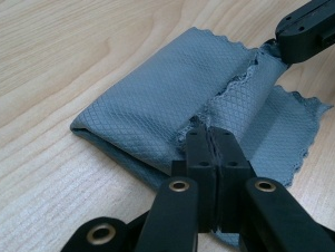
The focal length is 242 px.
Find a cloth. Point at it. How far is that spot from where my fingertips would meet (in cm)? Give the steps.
Where the fingertips would meet: pixel (205, 148), depth ~ 11.2 cm
Cloth: pixel (170, 105), depth ~ 13.7 cm
Forward = object depth - fingertip depth = 13.7 - 11.2 = 2.5 cm
Right of the fingertips ~ -1.7 cm
Down from the fingertips ~ -2.3 cm
Straight-line distance = sqrt(forward**2 + right**2 + down**2) = sqrt(2.5**2 + (-1.7)**2 + (-2.3)**2) = 3.8 cm
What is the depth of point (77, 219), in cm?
11.4
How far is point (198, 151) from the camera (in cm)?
8.6
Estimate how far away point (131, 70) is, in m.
0.171
